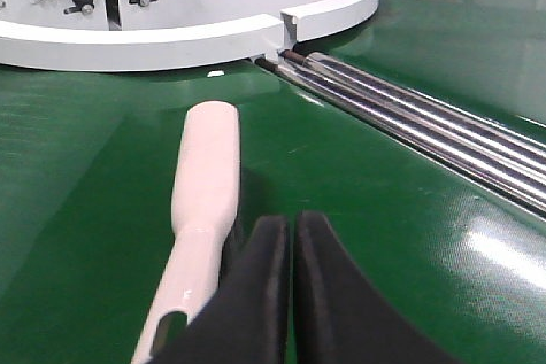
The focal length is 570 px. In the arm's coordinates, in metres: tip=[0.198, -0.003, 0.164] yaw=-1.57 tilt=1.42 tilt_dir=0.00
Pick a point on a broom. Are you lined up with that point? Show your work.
Broom: at (208, 168)
Where the gripper would land if lowered vertically: below the picture
Error right in the picture ≈ -0.042 m
Error up in the picture ≈ 0.187 m
Picture right, in the arm's axes = (cos(yaw), sin(yaw)) = (cos(-1.57), sin(-1.57)) = (0.001, -1.000)
Picture up, in the arm's axes = (-sin(yaw), cos(yaw)) = (1.000, 0.001)
Move = error right * picture right + error up * picture up = -0.042 * (0.001, -1.000) + 0.187 * (1.000, 0.001) = (0.187, 0.042) m
Goal = tip + move = (0.198, -0.003) + (0.187, 0.042) = (0.385, 0.039) m
Distance to move = sqrt(0.187^2 + 0.042^2) = 0.192 m
Lined up (within 0.02 m)? 0.192 >= 0.02, so no
